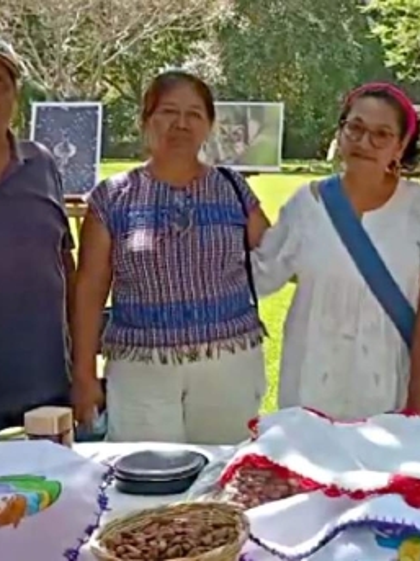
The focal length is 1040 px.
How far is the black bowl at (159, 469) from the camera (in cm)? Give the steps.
Edges: (111, 467), (204, 467)
Real size ≈ 17.4 cm
Size in the image = 204 − 111 = 93 px
Distance = focal length × real size ÷ size in the image = 1040 × 17.4 ÷ 93 = 194.6 cm
